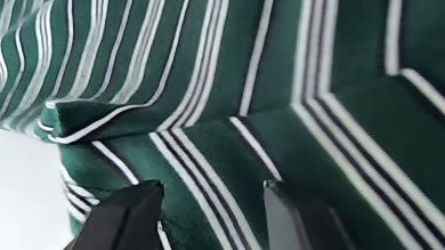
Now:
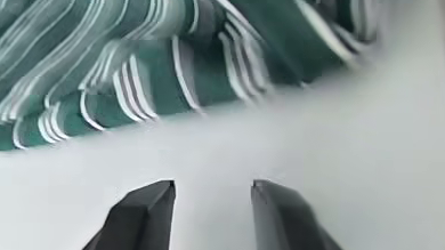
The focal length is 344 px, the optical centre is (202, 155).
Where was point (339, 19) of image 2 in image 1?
moved
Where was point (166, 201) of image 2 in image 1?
on the gripper
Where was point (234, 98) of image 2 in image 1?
moved
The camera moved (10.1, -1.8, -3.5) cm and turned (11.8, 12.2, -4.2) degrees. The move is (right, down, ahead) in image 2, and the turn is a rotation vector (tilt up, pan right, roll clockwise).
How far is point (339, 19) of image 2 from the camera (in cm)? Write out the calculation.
In image 1: it moved, so can't triangulate
Depth ≈ 11.6 cm
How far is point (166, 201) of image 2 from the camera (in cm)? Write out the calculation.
In image 1: it moves with the camera, so can't triangulate
Depth ≈ 8.4 cm
